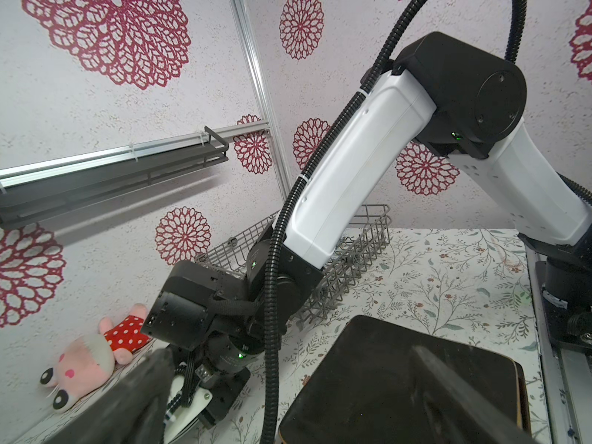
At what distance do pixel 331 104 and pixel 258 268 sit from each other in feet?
2.370

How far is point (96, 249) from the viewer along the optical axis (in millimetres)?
579

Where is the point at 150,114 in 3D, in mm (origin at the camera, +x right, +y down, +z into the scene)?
(-392, -271, 661)

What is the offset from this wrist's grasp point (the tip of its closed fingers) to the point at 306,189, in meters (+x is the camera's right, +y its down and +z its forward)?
(0.011, -0.081, 0.154)

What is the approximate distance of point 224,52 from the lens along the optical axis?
2.726ft

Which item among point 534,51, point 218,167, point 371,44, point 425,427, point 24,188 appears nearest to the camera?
point 425,427

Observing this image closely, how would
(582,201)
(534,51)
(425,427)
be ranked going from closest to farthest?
(425,427) → (582,201) → (534,51)

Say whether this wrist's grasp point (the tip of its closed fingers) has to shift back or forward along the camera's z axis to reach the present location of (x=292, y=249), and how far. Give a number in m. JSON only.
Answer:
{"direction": "forward", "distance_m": 0.145}

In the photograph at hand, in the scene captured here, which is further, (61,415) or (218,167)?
(218,167)

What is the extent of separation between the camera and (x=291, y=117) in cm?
92.8

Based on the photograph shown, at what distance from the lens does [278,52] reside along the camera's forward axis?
85.4cm

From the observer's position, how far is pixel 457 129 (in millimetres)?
243

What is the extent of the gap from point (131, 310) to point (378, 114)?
67.6 centimetres

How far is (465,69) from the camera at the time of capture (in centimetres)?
22.4

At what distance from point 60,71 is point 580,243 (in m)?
0.958

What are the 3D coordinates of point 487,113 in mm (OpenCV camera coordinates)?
(183, -97, 238)

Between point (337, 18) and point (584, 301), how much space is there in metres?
0.796

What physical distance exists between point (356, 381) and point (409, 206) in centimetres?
61.0

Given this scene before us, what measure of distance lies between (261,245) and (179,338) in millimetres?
112

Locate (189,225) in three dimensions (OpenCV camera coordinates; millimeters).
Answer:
(-325, 10, 754)

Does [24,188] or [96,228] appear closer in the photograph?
[24,188]

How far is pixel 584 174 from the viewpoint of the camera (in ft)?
1.730

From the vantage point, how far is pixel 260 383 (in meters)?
0.417

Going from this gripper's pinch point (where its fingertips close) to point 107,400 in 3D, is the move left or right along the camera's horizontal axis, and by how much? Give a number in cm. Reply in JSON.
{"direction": "left", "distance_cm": 5.0}

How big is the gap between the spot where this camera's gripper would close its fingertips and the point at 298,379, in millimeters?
362

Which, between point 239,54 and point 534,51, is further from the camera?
point 239,54

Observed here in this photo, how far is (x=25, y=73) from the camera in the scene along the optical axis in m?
0.483
